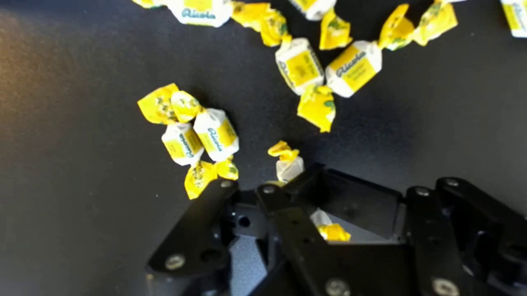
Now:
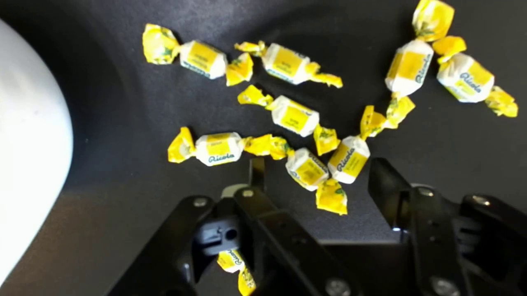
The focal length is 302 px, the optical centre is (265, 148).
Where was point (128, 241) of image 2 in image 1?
[69, 98]
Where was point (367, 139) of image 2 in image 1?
[384, 49]
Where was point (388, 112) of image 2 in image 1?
[424, 18]
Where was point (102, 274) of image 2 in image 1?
[35, 128]
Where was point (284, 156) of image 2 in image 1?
[277, 43]
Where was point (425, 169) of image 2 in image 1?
[434, 111]
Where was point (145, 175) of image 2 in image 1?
[101, 18]
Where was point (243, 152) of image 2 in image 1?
[230, 20]
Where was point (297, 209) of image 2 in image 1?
[273, 116]
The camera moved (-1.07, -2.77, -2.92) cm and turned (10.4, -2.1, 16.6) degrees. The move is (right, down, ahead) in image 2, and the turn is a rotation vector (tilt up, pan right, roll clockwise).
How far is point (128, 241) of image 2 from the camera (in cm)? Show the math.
In image 1: (69, 98)
Lens distortion: small
Without the rotation = (69, 98) rotated by (-10.4, 2.1, -16.6) degrees = (86, 208)
Disparity in x = 86 - 128 = -42 px
Pixels from centre = 86 - 265 = -179 px
Depth = (focal length · move right - pixels from centre · move ahead) / disparity = (302 · (-1.07) - (-179) · (-2.92)) / (-42) = (-323.14 - 522.68) / (-42) = -845.82 / (-42) = 20.1 cm
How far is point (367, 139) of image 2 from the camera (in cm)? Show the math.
In image 1: (384, 49)
Lens distortion: small
Without the rotation = (384, 49) rotated by (-10.4, 2.1, -16.6) degrees = (366, 76)
Disparity in y = 76 - 139 = -63 px
Pixels from centre = 76 - 148 = -72 px
Depth = (focal length · move down - pixels from centre · move ahead) / disparity = (302 · (-2.77) - (-72) · (-2.92)) / (-63) = (-836.54 - 210.24) / (-63) = -1046.78 / (-63) = 16.6 cm
